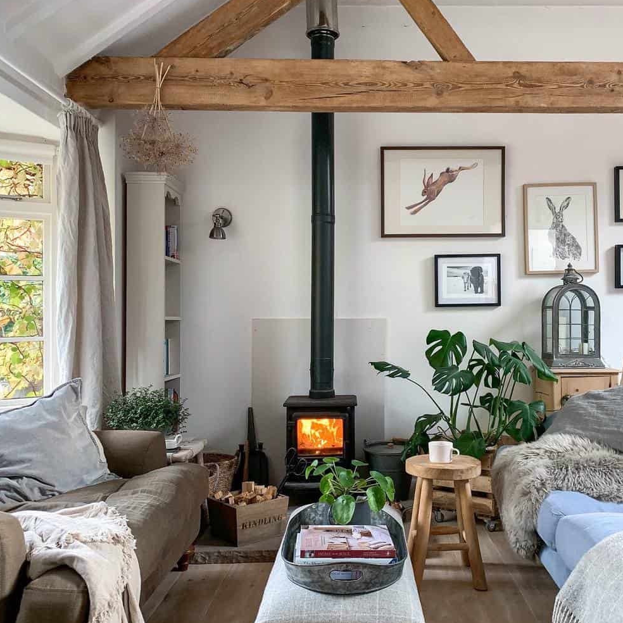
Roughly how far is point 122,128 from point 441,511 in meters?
3.08

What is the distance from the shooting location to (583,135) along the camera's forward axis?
442 centimetres

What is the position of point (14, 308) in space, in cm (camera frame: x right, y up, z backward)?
(-168, 2, -365)

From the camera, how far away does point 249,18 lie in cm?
381

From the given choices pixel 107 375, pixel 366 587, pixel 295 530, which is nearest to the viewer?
pixel 366 587

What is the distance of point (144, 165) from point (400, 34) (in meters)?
1.96

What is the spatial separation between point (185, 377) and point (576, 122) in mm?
3196

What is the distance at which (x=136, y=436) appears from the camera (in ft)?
9.94

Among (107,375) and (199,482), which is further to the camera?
(107,375)

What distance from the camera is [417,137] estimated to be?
444 centimetres

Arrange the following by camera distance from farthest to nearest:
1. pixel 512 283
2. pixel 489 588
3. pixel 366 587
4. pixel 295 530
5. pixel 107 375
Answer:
pixel 512 283 > pixel 107 375 > pixel 489 588 > pixel 295 530 > pixel 366 587

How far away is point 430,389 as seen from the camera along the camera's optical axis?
4396 millimetres

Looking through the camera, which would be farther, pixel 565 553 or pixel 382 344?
pixel 382 344

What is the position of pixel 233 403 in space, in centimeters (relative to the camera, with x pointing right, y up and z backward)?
(-54, -63, -443)

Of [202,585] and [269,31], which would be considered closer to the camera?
[202,585]

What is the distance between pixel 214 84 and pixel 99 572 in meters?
2.56

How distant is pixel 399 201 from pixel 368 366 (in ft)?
3.77

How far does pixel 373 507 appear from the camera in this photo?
6.85 ft

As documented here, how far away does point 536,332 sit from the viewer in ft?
14.4

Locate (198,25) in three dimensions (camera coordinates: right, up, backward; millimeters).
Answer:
(-627, 1586, -3594)

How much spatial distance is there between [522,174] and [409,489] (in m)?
2.25

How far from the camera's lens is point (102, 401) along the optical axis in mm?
3500

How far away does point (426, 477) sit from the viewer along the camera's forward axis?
9.18 feet
